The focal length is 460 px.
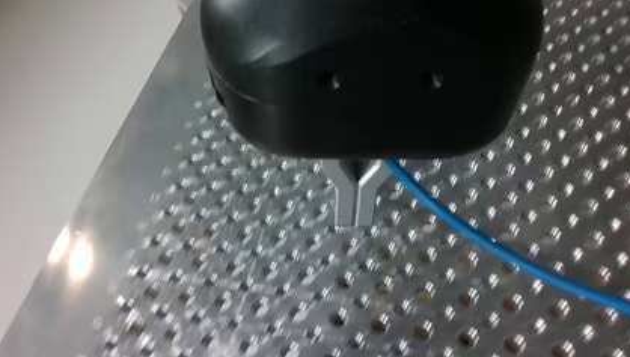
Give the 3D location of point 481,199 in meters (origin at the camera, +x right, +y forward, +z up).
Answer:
(0.091, 0.249, -0.012)

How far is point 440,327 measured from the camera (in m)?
0.21

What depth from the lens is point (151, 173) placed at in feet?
0.96

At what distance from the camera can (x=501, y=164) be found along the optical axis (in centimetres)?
26.1

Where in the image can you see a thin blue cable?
(486, 243)

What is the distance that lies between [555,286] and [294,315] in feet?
0.41

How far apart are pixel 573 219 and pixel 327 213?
0.423 ft

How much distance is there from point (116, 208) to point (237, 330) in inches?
4.49

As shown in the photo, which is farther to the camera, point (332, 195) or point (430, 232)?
point (332, 195)

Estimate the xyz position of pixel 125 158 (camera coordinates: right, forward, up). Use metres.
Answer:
(-0.124, 0.304, 0.013)

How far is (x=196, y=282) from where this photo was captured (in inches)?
9.57

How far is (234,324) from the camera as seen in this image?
8.93 inches

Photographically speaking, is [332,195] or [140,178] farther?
[140,178]

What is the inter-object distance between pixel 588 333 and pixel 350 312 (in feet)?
0.35

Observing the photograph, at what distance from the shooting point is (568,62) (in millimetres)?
302

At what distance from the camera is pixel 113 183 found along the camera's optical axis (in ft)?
0.96

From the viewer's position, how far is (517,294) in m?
0.22

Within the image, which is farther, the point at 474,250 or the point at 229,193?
the point at 229,193
